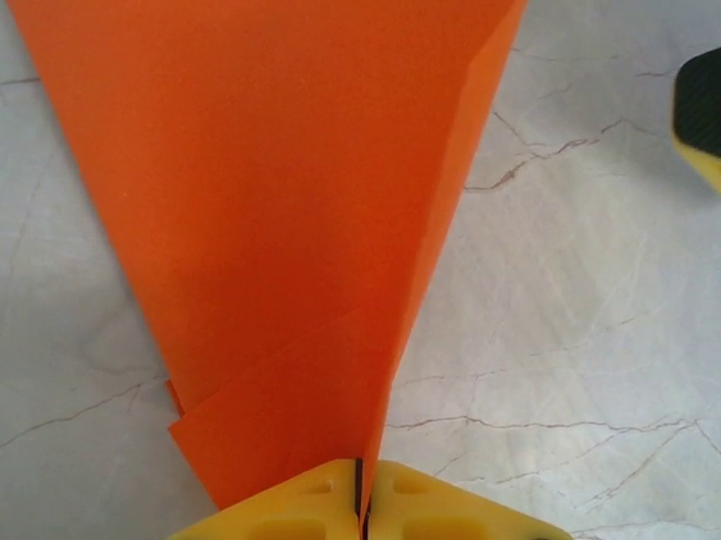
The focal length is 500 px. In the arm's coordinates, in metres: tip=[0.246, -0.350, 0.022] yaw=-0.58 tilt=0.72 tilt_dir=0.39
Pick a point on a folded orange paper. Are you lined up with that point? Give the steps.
Folded orange paper: at (302, 207)
Spot straight below the gripper: (358, 486)
Offset right in the picture ~ -0.012 m
Offset up in the picture ~ 0.052 m
Picture right, in the arm's axes = (cos(yaw), sin(yaw)) = (cos(-0.58), sin(-0.58)) = (0.836, -0.548)
Picture up, in the arm's axes = (-sin(yaw), cos(yaw)) = (0.548, 0.836)
Move = offset right * picture right + offset up * picture up = -0.012 * (0.836, -0.548) + 0.052 * (0.548, 0.836) = (0.018, 0.050) m
Goal = tip + move = (0.246, -0.350) + (0.018, 0.050) = (0.264, -0.300) m
Distance to move = sqrt(0.018**2 + 0.050**2) = 0.053 m
Lined up (within 0.02 m)? 0.053 >= 0.02, so no
